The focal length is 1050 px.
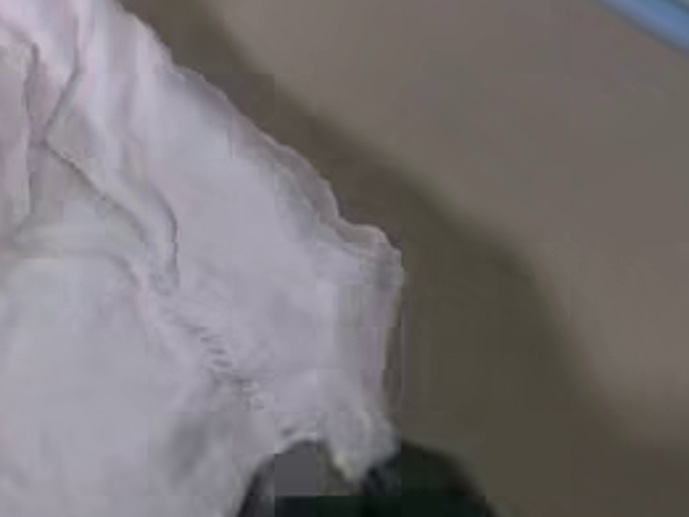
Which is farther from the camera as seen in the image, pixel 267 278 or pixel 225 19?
pixel 225 19

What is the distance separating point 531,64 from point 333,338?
1.46 inches

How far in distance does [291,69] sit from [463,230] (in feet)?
0.094

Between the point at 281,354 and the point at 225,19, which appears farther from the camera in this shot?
the point at 225,19

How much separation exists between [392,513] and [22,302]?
0.181 ft

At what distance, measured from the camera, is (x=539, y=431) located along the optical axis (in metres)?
0.108

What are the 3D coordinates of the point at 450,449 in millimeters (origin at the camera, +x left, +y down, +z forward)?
(-11, 20, 112)

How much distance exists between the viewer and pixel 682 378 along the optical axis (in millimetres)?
103

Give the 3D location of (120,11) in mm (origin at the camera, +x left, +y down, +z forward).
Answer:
(25, -27, 115)

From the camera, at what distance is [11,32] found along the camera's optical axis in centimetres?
11.8

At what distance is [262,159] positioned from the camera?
10.6cm

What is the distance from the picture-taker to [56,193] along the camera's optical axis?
117mm

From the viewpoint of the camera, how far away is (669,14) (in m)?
0.109

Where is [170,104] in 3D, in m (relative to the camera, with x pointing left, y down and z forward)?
(0.018, -0.016, 0.111)

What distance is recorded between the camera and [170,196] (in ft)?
0.361

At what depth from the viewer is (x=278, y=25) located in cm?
12.6

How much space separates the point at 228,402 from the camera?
10.5 cm

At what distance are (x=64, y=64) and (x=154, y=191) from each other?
1.9cm

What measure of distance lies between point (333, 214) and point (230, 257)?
0.011 m

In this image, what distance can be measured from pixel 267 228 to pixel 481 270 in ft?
0.079
